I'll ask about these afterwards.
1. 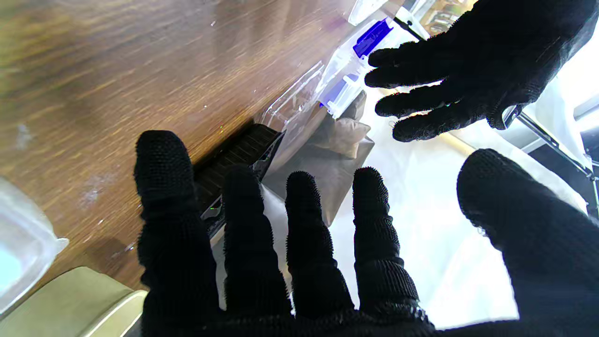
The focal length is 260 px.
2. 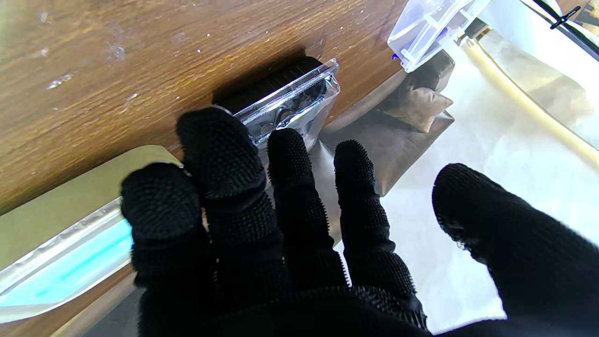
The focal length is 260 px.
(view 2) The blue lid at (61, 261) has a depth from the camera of seventeen centimetres.
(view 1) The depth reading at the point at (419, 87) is twenty-four centimetres.
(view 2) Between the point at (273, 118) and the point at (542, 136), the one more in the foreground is the point at (273, 118).
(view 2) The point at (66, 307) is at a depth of thirty-five centimetres.
